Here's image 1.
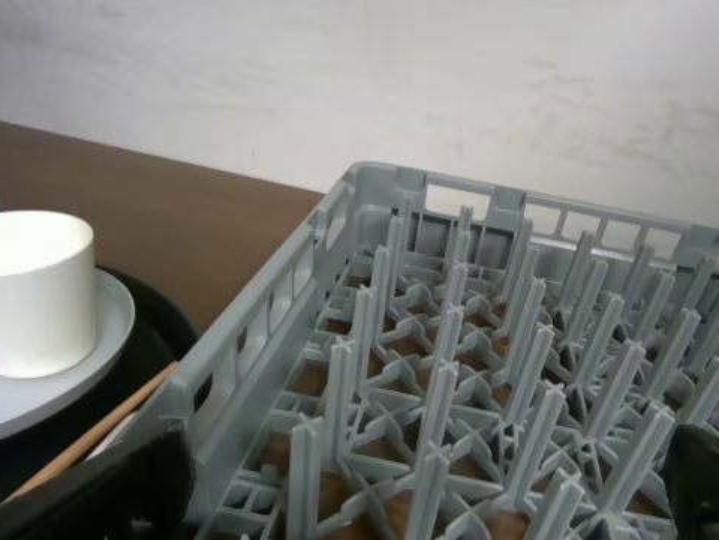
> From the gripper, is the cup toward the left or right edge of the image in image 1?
Left
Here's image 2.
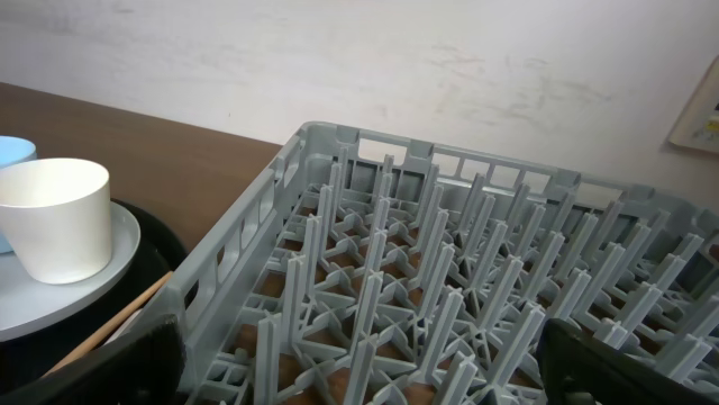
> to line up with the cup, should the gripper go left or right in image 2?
Left
